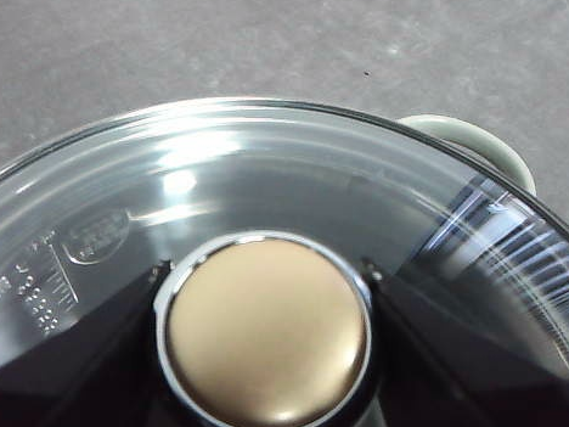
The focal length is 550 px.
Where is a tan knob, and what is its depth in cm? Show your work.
Location: (268, 330)
Opposite edges: (198, 266), (337, 405)
Span in the image = √((337 - 198)² + (405 - 266)²) = 197 px
Real span ≈ 4.0 cm
Depth = focal length · real span / span in the image = 550 · 4.0 / 197 = 11.2 cm
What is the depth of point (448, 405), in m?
0.088
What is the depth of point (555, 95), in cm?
43.2
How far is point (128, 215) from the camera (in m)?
0.212
